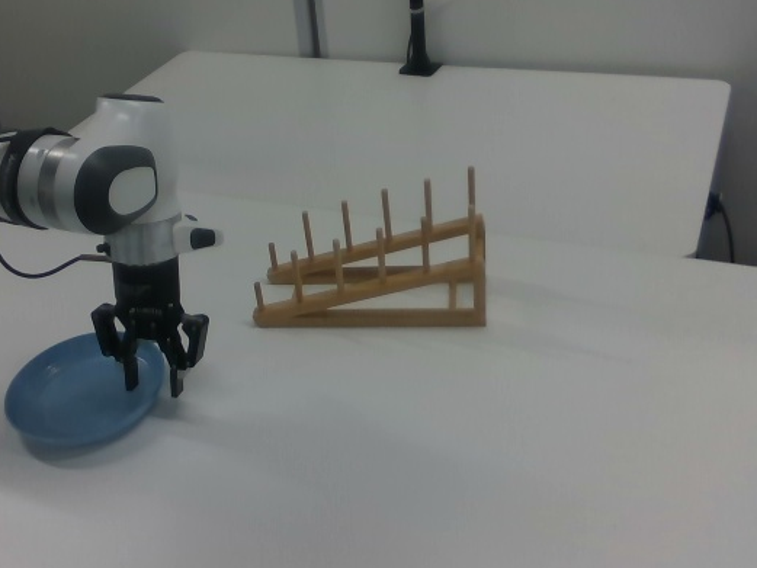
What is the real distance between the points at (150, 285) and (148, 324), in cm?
5.6
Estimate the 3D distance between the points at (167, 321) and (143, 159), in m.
0.209
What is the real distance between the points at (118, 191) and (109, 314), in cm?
22.4
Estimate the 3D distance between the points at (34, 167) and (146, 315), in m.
0.234
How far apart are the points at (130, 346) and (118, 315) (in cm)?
3.8
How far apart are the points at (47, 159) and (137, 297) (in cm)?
19.7
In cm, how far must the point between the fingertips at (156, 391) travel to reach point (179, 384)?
4.0
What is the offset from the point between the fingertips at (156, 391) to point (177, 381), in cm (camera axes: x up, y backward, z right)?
1.6, 2.3, 2.9
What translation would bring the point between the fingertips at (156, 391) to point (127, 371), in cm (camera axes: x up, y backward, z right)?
2.6, 1.1, -3.3
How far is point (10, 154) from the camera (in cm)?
87.7
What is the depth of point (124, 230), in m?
0.944
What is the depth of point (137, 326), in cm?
101.8
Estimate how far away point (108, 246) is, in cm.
96.5
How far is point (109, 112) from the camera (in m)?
0.896
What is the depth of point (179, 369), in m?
1.023
